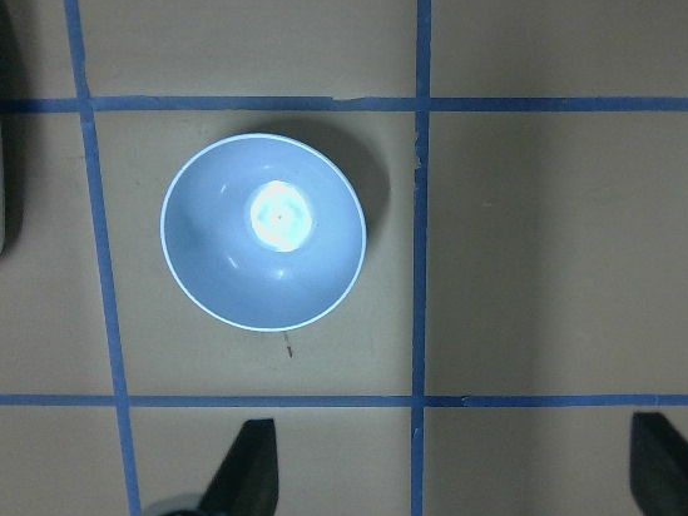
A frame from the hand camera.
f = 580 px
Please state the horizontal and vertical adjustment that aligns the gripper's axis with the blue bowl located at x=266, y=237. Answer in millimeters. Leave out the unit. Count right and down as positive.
[-118, -13]
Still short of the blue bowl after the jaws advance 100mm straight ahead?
Yes
